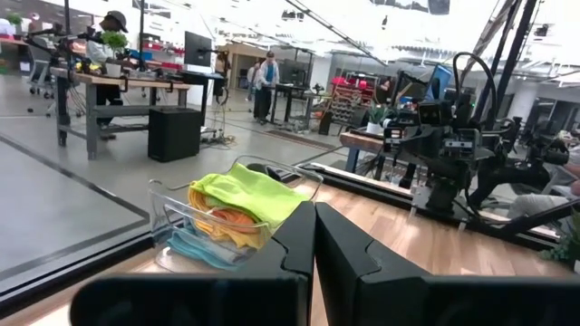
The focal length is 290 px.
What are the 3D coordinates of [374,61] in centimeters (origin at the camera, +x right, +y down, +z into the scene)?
(141.8, -179.9, 503.0)

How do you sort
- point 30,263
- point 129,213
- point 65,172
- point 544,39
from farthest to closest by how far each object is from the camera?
point 544,39 > point 65,172 > point 129,213 > point 30,263

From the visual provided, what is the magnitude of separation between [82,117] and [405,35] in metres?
4.72

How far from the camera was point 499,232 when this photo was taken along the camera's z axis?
0.64 m

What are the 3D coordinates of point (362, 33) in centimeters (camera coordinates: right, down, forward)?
(117.9, -221.4, 487.2)

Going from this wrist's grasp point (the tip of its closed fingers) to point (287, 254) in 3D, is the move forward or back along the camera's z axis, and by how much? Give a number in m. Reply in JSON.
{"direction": "back", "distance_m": 0.044}

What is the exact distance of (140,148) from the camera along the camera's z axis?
378.3 cm

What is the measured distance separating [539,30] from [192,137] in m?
4.90

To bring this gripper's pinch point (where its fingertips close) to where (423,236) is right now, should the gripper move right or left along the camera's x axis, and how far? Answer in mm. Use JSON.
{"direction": "right", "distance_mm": 257}

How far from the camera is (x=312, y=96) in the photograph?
5207mm

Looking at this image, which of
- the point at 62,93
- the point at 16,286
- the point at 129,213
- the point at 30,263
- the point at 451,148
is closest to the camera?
the point at 16,286

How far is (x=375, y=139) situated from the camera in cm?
187.3

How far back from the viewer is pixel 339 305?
7.3 centimetres

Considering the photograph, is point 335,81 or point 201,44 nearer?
point 201,44

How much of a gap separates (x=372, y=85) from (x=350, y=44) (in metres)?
0.80

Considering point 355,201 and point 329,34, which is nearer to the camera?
point 355,201

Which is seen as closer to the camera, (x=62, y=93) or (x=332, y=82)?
(x=62, y=93)

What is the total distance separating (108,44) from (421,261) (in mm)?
3443

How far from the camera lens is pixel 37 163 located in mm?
2854

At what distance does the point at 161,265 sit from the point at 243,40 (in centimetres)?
548.5

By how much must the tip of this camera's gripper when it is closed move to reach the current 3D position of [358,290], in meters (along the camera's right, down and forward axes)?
(0.003, 0.006, -0.050)

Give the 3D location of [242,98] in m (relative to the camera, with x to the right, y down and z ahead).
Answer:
(-0.928, -1.258, 5.471)

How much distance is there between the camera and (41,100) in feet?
14.49

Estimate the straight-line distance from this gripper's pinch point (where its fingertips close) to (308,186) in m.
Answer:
0.66

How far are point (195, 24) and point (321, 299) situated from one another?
17.467ft

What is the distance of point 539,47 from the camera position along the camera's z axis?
4059 mm

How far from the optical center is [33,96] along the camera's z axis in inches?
173.67
